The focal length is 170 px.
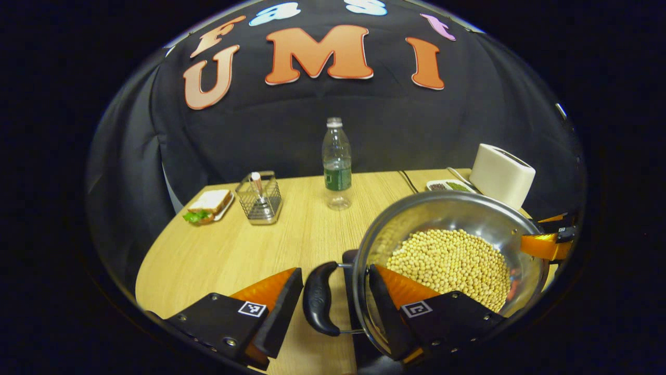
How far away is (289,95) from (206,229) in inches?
18.33

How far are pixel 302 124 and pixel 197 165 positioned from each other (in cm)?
49.5

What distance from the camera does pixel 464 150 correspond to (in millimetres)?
531

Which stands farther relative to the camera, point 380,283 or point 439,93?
point 439,93

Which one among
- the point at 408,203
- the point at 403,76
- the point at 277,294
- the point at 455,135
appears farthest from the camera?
the point at 455,135

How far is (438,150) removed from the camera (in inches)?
21.67

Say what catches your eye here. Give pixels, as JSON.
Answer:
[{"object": "black side handle", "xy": [320, 304]}]

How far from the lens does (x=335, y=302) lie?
6.70 inches

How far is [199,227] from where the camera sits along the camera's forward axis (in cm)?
31.0

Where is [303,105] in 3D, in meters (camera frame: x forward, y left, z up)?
(0.423, 0.086, 0.278)

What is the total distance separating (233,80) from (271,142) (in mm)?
287

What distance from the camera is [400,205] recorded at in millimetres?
191

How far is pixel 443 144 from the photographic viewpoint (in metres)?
0.530

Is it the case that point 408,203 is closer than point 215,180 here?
Yes

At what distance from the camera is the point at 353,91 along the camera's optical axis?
40.0 cm

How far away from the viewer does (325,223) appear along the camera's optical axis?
12.34 inches

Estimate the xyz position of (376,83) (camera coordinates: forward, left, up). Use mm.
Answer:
(379, -130, 352)

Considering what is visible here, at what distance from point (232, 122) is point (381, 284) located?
1.950 ft
